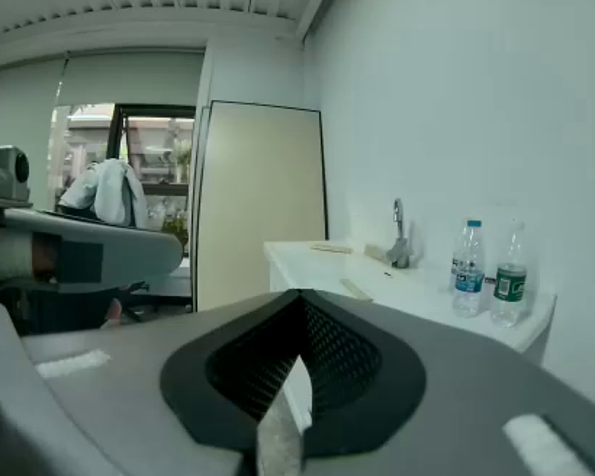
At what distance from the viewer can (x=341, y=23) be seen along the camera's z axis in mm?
1044

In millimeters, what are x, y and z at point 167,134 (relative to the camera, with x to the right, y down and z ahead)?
(-1375, -1017, 1926)

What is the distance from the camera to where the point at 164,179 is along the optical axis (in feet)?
6.629

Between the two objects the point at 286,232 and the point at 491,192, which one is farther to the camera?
the point at 286,232

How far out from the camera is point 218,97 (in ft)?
5.269

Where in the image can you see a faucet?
(396, 234)

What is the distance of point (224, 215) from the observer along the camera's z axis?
1.469 m

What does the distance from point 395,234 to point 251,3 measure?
2.375m

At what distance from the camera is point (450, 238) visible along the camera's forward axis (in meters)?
0.639

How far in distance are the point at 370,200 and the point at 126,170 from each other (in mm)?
1390

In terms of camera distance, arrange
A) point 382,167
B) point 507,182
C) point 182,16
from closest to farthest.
point 507,182
point 382,167
point 182,16

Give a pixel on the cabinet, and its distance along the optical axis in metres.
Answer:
(328, 272), 0.831 metres

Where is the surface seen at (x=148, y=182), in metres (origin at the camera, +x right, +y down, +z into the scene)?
(-1.548, -0.514, 1.987)

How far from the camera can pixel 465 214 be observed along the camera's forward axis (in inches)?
22.57

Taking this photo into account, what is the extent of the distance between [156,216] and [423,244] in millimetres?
2333

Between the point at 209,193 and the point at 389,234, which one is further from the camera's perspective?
the point at 209,193

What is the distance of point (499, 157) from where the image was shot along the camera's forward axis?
1.403 ft

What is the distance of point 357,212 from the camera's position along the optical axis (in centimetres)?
119.6

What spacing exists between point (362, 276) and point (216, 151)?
1291 millimetres
